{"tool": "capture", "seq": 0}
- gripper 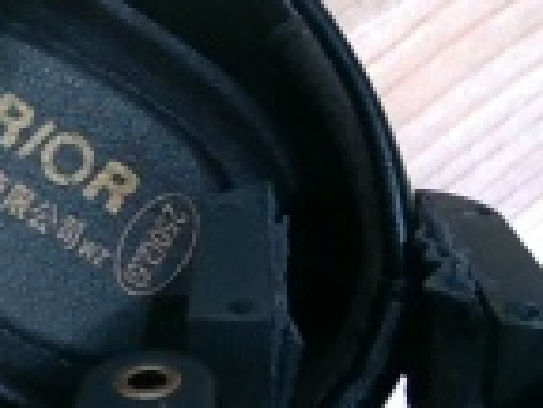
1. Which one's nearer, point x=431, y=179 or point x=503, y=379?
point x=503, y=379
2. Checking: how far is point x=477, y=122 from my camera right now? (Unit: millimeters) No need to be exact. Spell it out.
two hundred seven millimetres
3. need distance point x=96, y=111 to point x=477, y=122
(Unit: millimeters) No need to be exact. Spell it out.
ninety-seven millimetres
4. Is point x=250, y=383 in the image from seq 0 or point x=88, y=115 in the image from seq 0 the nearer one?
point x=250, y=383 in the image from seq 0
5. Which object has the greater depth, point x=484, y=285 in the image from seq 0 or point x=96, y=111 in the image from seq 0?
point x=96, y=111 in the image from seq 0
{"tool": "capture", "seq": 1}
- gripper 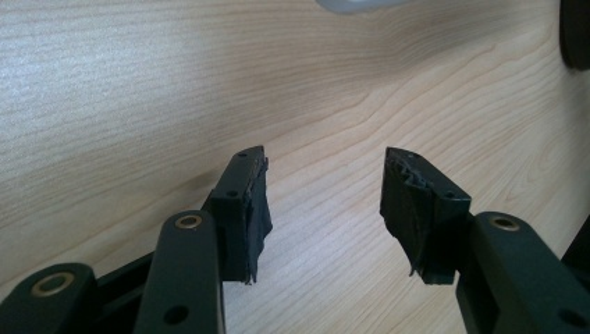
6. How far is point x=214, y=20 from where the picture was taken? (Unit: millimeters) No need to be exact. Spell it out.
one hundred sixteen millimetres
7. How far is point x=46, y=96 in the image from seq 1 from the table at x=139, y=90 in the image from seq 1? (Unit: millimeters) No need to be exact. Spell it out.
twenty-five millimetres
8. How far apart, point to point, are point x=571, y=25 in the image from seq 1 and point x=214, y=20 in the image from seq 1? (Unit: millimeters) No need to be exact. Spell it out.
three hundred seventy-nine millimetres
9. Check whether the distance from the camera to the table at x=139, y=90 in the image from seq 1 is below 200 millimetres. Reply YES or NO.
YES
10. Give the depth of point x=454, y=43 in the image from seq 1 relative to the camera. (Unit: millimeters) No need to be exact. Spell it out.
two hundred eight millimetres
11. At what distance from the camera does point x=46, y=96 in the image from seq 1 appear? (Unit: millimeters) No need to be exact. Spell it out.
eighty-eight millimetres
